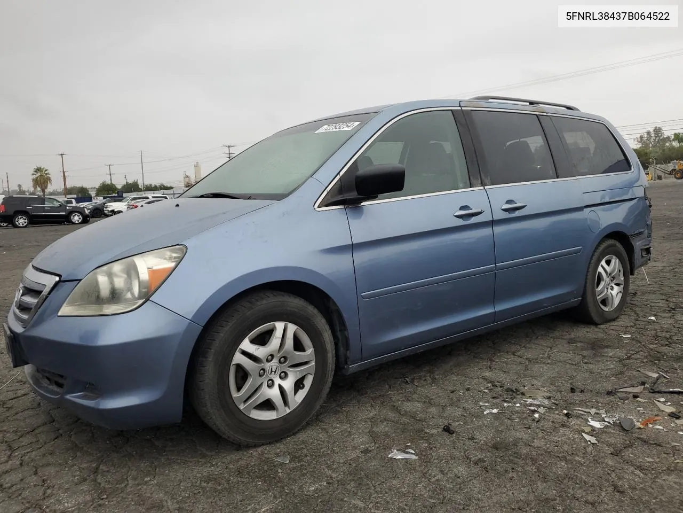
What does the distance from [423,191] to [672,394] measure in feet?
5.84

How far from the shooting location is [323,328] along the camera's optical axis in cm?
267

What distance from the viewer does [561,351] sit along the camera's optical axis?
3.78 metres

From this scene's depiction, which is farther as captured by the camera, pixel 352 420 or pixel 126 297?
pixel 352 420

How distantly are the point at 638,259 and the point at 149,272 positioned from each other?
13.3 feet

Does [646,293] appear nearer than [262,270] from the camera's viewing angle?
No

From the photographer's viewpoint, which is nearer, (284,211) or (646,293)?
(284,211)

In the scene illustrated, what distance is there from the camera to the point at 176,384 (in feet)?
7.62

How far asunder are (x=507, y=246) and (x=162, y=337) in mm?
2207

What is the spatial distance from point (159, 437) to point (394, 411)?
4.03 ft

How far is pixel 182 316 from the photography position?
7.45 ft

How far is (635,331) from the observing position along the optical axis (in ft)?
13.6

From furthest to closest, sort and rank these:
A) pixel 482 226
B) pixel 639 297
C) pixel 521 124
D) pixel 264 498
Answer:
pixel 639 297, pixel 521 124, pixel 482 226, pixel 264 498

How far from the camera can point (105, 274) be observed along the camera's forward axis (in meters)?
2.32

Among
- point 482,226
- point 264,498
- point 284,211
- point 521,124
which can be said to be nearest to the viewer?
point 264,498

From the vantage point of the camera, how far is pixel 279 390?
2.56m

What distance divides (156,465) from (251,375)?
0.59 meters

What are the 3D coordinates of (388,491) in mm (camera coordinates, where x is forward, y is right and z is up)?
(2156, 188, -944)

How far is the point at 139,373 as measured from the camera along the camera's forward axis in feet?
7.36

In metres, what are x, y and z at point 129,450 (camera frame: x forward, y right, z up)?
(2.58, -1.02, -0.93)

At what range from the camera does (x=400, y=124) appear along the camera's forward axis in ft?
10.7

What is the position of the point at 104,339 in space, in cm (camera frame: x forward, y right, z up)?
(219, -97, -34)

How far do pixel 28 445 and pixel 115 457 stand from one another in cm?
50
